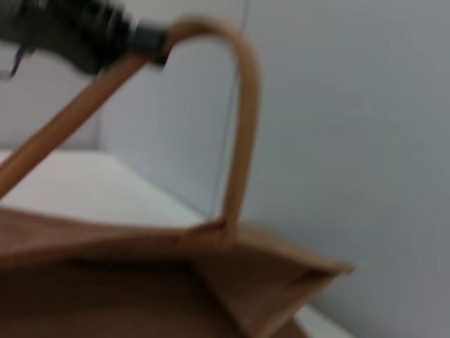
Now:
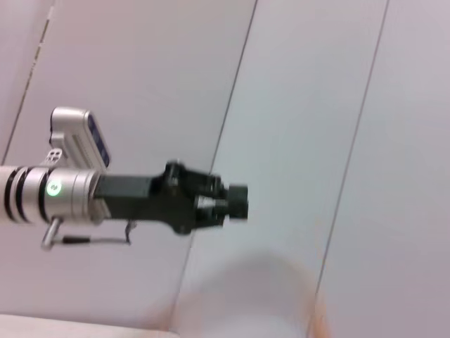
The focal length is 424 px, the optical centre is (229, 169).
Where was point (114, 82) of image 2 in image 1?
out of view
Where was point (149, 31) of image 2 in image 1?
out of view
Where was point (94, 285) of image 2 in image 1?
[5, 105]
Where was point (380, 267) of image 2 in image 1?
[302, 43]
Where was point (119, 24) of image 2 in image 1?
out of view
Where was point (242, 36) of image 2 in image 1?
out of view
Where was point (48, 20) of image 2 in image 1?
out of view
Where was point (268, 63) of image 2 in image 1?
out of view
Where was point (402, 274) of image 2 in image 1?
[324, 45]
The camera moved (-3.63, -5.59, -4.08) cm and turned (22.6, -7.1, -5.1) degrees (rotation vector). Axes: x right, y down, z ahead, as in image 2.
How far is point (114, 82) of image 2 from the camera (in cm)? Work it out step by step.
In image 1: out of view, so can't triangulate
Estimated depth ≈ 78.1 cm
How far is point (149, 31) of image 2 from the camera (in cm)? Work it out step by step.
In image 1: out of view, so can't triangulate
Estimated depth ≈ 79.8 cm
